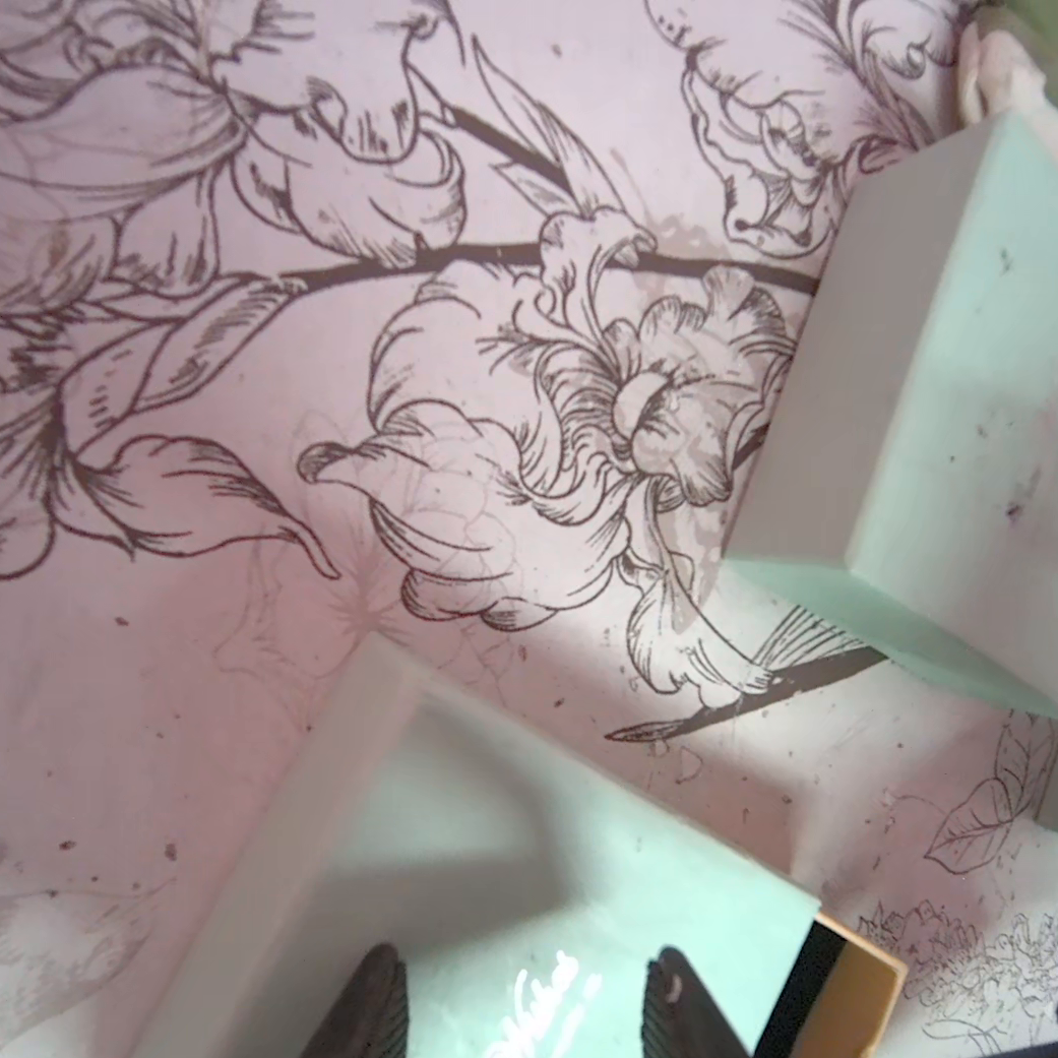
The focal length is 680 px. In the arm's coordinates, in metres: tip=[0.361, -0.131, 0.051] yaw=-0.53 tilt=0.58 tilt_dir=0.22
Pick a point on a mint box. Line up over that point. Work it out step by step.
Mint box: at (997, 374)
Going straight down, the gripper lands at: (504, 955)
Offset right in the image ≈ 0.107 m
Offset up in the image ≈ 0.088 m
Image right, in the arm's axes = (cos(yaw), sin(yaw)) = (cos(-0.53), sin(-0.53)) = (0.863, -0.506)
Image up, in the arm's axes = (-sin(yaw), cos(yaw)) = (0.506, 0.863)
Move = offset right · image right + offset up · image up = 0.107 · (0.863, -0.506) + 0.088 · (0.506, 0.863) = (0.137, 0.022) m
Goal = tip + move = (0.361, -0.131) + (0.137, 0.022) = (0.498, -0.109) m
Distance to move = √(0.137² + 0.022²) = 0.139 m
Lined up before the move (within 0.02 m)? 0.139 ≥ 0.02, so no
